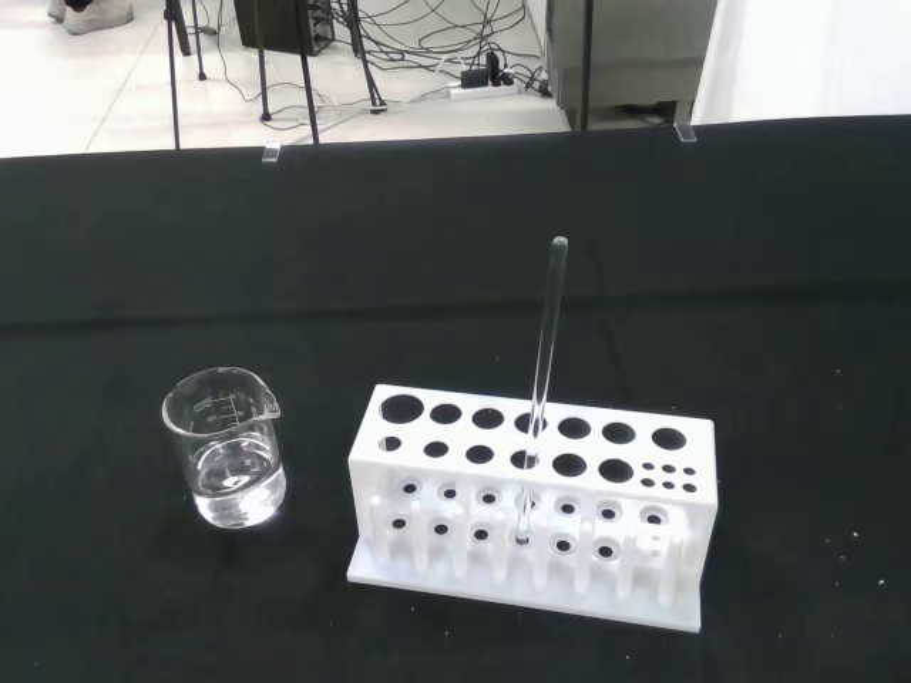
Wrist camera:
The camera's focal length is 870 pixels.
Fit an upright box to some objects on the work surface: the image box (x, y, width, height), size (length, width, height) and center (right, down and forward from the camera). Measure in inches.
1. white test tube rack: [347, 386, 370, 246], [8.8, 4.1, 3.5], [1.9, 4.1, 22.6] in
2. glass beaker: [162, 367, 124, 161], [2.7, 2.7, 3.9], [-6.2, 3.0, 24.1] in

